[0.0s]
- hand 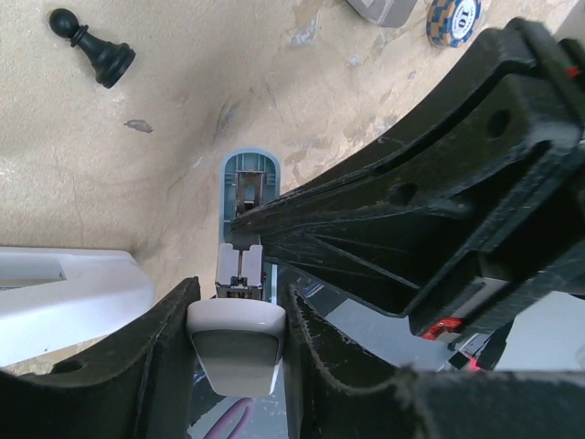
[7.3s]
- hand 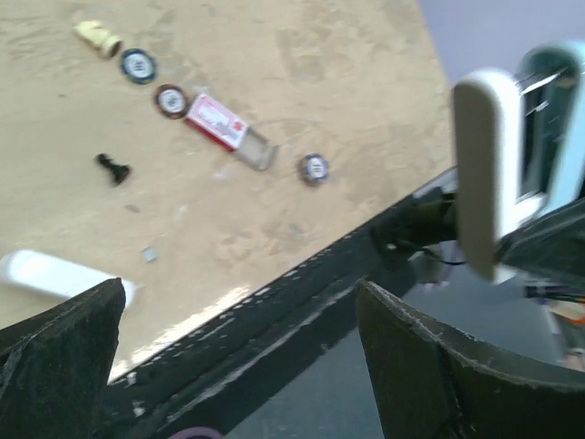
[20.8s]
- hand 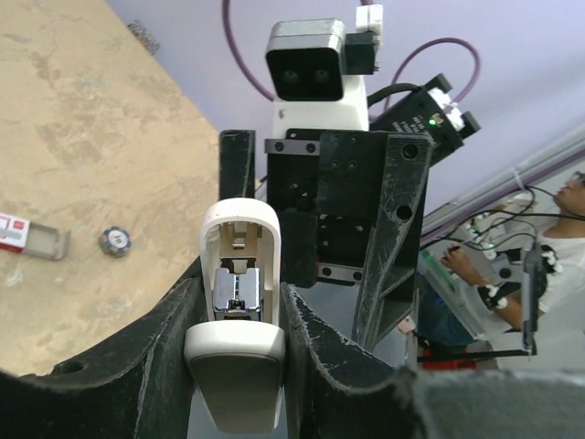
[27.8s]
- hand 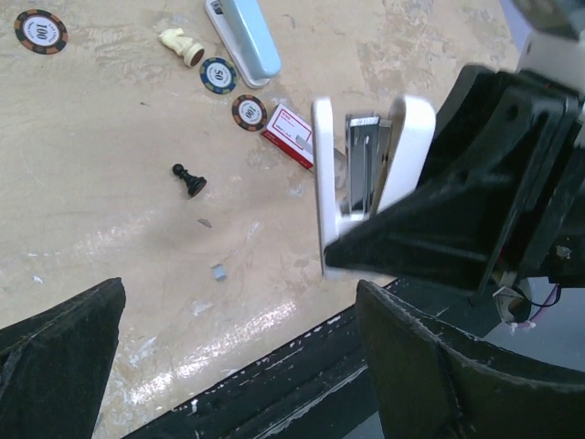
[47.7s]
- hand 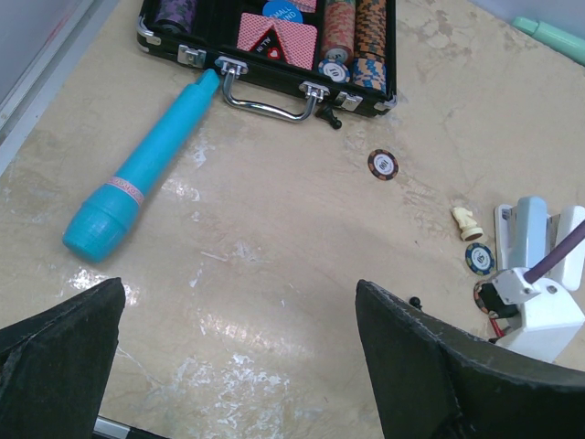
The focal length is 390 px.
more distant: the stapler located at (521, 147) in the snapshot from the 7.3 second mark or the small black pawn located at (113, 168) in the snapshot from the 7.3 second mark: the small black pawn
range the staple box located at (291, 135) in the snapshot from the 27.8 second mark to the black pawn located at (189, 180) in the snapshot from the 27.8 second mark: 125 mm
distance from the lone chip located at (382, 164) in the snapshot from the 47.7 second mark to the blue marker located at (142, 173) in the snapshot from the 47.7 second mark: 279 mm
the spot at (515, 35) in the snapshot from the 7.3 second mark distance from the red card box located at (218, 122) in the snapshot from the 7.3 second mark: 585 mm
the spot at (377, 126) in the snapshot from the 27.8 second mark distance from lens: 195 mm
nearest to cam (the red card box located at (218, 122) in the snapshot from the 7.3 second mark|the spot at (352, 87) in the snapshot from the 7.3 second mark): the red card box located at (218, 122) in the snapshot from the 7.3 second mark
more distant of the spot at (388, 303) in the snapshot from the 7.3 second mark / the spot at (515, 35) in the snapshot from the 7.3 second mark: the spot at (515, 35) in the snapshot from the 7.3 second mark
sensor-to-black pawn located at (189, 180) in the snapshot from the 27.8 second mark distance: 356 mm
